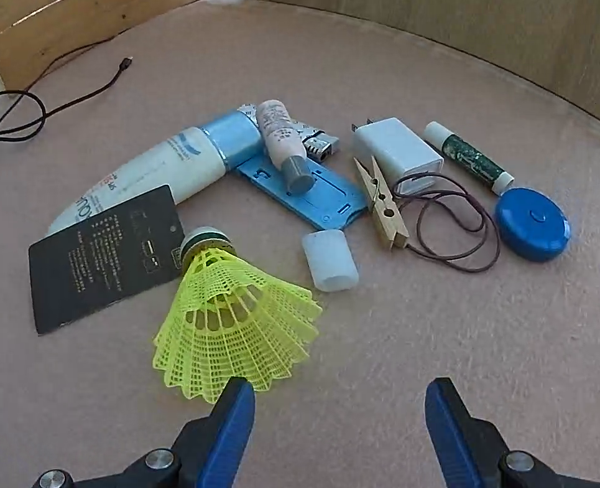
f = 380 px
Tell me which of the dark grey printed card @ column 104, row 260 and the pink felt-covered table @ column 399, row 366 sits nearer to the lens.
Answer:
The pink felt-covered table.
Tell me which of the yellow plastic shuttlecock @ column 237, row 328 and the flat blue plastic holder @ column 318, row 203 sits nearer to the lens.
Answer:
The yellow plastic shuttlecock.
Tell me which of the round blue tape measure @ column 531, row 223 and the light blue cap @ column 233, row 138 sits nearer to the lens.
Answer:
The round blue tape measure.
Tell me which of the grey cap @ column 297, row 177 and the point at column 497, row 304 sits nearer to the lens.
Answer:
The point at column 497, row 304.
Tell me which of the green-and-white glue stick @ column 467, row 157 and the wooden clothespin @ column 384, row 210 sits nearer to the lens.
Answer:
The wooden clothespin.
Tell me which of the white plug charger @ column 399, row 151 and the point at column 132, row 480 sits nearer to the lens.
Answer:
The point at column 132, row 480.
